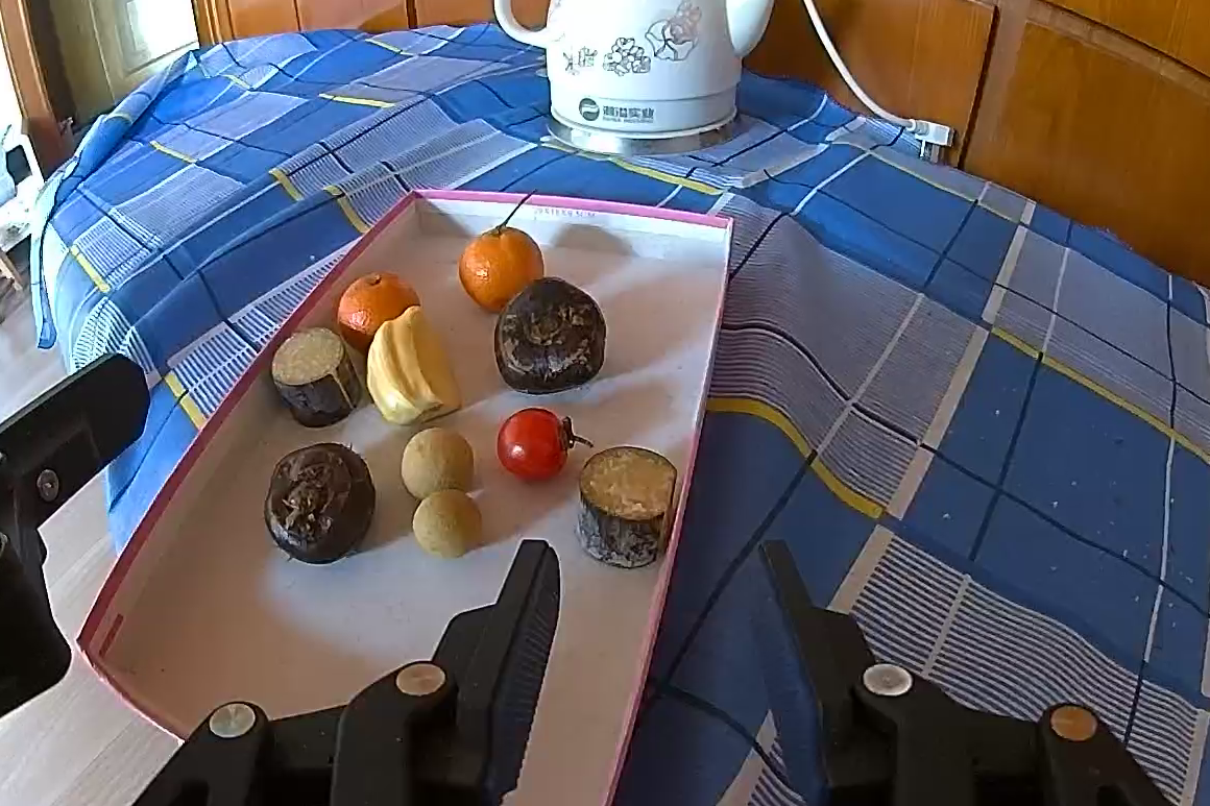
<question>Imagine walking toward the camera from a point far beyond both objects along its line of sight. Which would you reach second, the white ceramic kettle or the red tomato located at <533, 443>?
A. the red tomato
B. the white ceramic kettle</question>
<answer>A</answer>
<question>Which side of centre, left or right, is the only one the part of the pink-rimmed white tray located at <249, 629> is present in?
A. right
B. left</question>
<answer>B</answer>
<question>For the white ceramic kettle and the red tomato located at <533, 443> to be equally far from the camera by moving only the white ceramic kettle, should the white ceramic kettle go away from the camera or toward the camera?
A. toward the camera
B. away from the camera</question>
<answer>A</answer>
